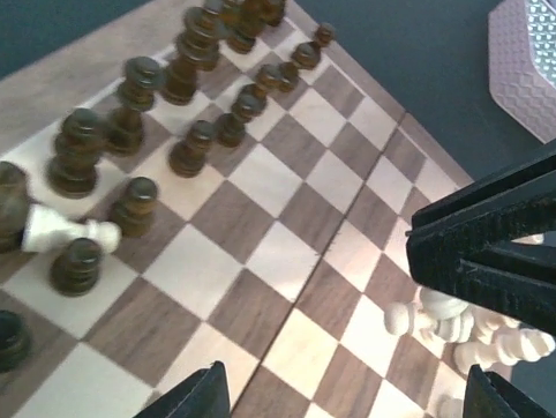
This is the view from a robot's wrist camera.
### I need the distance from the fingertips to the dark brown round-based chessman at (81, 142).
approx. 11.4cm

### I need the distance from the fingertips to the pawn at (188, 155).
approx. 13.1cm

### I need the distance from the fingertips to the pale cream wooden chessman at (526, 344).
approx. 15.2cm

